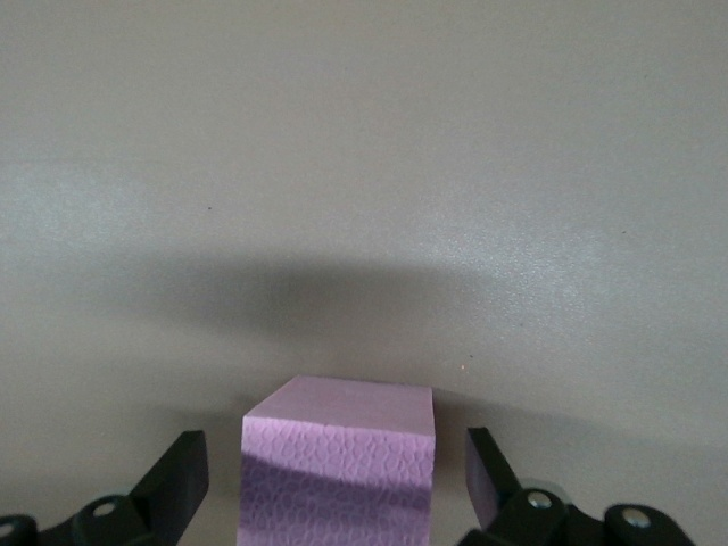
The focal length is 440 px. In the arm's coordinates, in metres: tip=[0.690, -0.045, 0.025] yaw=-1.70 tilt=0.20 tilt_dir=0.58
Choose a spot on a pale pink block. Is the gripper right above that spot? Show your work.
Pale pink block: at (340, 461)
Going straight down, the gripper lands at: (337, 434)
Error right in the image ≈ 0.006 m
Error up in the image ≈ 0.002 m
Image right, in the arm's axes = (cos(yaw), sin(yaw)) = (cos(-1.70), sin(-1.70)) = (-0.129, -0.992)
Image up, in the arm's axes = (-sin(yaw), cos(yaw)) = (0.992, -0.129)
Move = error right × image right + error up × image up = 0.006 × (-0.129, -0.992) + 0.002 × (0.992, -0.129) = (0.001, -0.006) m
Target = tip + move = (0.690, -0.045) + (0.001, -0.006) = (0.691, -0.051) m
Distance to move = √(0.001² + (-0.006)²) = 0.006 m
Lined up (within 0.02 m)? 0.006 < 0.02, so yes
